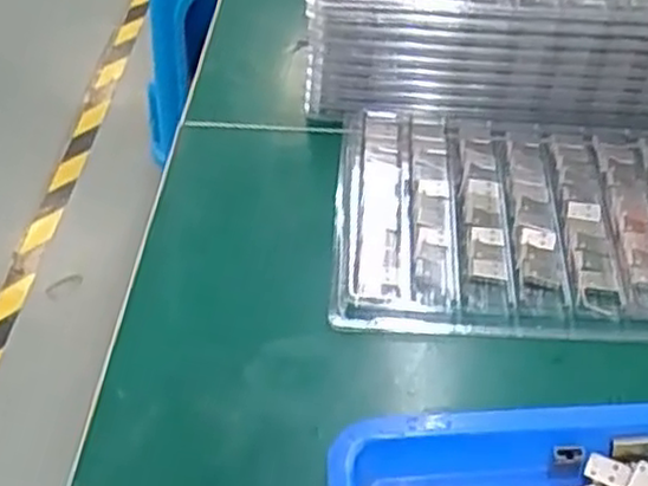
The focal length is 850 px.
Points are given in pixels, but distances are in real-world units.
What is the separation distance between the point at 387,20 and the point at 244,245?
0.15 metres

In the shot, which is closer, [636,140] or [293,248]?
[293,248]

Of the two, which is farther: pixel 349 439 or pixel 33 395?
pixel 33 395

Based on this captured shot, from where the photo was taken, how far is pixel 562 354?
404 millimetres

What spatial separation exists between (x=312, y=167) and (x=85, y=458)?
0.21 m

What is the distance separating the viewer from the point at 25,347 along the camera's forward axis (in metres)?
1.48

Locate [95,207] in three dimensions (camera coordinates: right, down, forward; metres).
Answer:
(-0.440, -0.068, 1.705)

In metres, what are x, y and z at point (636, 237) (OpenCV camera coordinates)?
(0.169, -0.003, 0.447)

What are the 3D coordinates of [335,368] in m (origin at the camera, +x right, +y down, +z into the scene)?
(0.006, 0.060, 0.404)

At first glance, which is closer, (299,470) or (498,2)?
(299,470)

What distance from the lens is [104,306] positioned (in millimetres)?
1529

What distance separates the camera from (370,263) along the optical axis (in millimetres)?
435

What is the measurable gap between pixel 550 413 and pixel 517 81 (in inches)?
9.25

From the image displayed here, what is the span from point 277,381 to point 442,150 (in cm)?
18.5

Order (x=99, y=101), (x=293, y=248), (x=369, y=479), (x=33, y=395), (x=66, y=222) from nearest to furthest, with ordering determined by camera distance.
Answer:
(x=369, y=479) < (x=293, y=248) < (x=33, y=395) < (x=66, y=222) < (x=99, y=101)

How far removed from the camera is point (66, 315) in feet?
4.87

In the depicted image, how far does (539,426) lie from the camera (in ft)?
1.14

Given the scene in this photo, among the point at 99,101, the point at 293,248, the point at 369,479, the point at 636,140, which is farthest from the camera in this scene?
the point at 99,101

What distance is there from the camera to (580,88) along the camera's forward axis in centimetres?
51.1

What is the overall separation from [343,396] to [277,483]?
0.174 feet

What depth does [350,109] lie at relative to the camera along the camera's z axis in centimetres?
53.6

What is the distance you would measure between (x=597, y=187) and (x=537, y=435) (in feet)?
0.61

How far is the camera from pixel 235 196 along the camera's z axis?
492mm
